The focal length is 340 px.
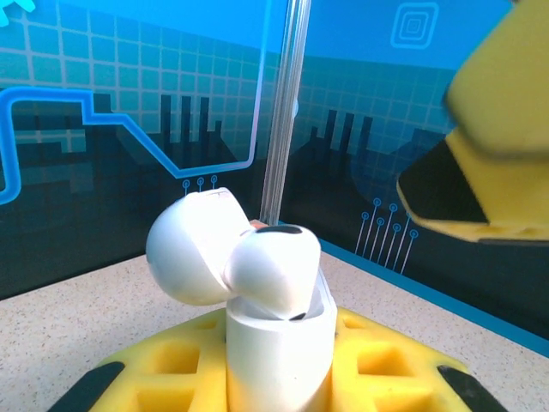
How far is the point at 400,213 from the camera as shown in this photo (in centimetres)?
69.1

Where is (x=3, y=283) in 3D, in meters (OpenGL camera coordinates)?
(-0.390, -0.112, -0.475)

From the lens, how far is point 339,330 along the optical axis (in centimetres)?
7.3

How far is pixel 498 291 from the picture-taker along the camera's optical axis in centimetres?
60.1

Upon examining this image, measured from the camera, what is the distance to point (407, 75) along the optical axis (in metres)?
0.631

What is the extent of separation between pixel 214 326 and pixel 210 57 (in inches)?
25.19

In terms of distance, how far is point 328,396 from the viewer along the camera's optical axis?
61 millimetres

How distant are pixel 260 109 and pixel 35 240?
507mm

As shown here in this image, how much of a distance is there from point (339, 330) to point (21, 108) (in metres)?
0.518

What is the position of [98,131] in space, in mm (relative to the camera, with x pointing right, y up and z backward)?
(-272, 114, -511)

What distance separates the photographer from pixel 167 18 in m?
0.540

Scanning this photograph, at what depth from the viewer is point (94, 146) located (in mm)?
515

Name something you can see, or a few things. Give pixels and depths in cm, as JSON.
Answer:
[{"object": "lid", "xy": [185, 249], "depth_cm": 5.4}, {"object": "charging case", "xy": [279, 339], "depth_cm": 5.3}, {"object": "white earbud", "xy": [271, 270], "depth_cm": 5.2}]

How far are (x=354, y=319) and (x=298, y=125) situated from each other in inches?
30.06

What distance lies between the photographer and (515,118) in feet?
0.166

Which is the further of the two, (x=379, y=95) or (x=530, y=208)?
(x=379, y=95)

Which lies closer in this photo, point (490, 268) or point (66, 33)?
point (66, 33)

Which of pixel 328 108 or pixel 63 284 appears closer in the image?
pixel 63 284
